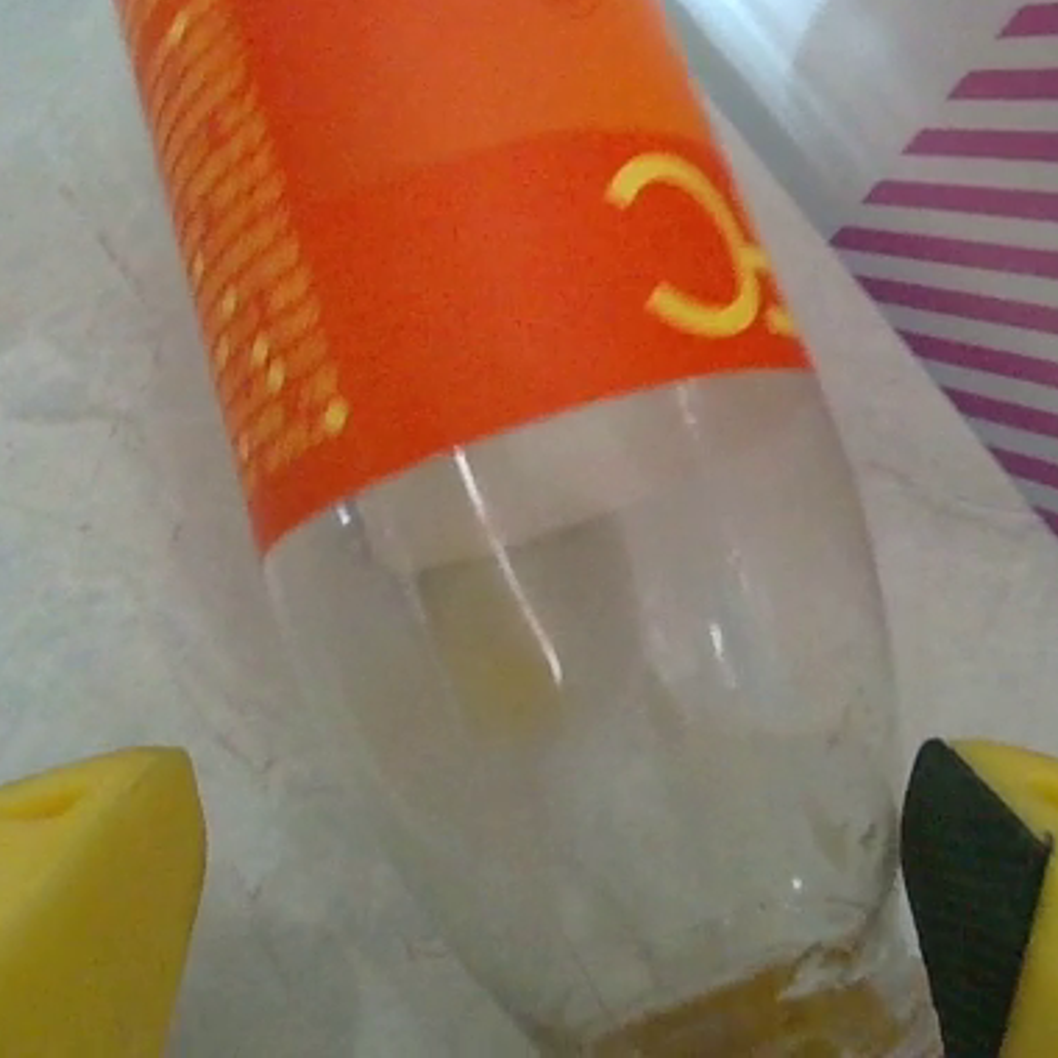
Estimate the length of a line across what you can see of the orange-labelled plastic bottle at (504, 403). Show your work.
Physical span ≈ 5.1 cm
Edge pixels: (240, 474), (794, 327)
Span in pixels = √((794 - 240)² + (474 - 327)²) = 573 px
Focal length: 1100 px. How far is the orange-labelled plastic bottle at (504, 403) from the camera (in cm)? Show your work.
Distance from the camera = focal length · physical span / span in pixels = 1100 · 5.1 / 573 = 9.8 cm
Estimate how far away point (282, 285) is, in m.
0.10
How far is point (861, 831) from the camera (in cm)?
8.7
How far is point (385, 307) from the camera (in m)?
0.09
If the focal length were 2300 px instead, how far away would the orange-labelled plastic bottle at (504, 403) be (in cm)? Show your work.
Distance from the camera = focal length · physical span / span in pixels = 2300 · 5.1 / 573 = 20.5 cm
